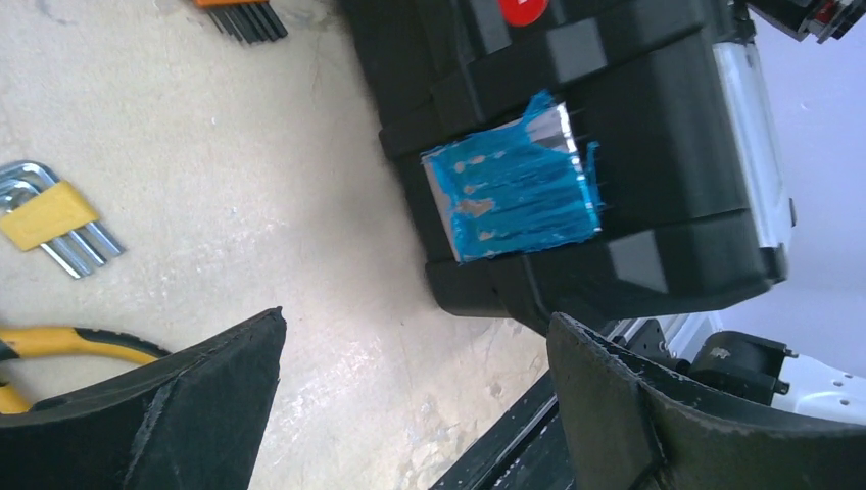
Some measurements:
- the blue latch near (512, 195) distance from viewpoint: 9.2 inches
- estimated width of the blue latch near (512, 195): 3.6 inches
